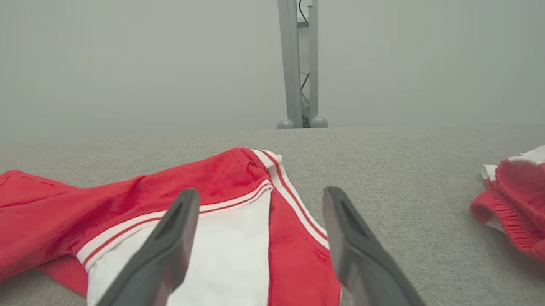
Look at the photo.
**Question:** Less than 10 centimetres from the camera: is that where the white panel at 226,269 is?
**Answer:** no

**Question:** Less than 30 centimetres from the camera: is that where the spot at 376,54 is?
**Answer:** no

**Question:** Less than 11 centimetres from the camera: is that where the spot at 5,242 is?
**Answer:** no

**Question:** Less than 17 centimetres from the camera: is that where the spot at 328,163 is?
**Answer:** no

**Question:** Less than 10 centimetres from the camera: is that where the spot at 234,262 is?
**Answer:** no

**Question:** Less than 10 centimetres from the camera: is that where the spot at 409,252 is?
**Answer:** no

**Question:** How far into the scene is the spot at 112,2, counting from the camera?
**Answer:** roughly 61.8 centimetres

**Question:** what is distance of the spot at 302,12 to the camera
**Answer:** roughly 61.3 centimetres

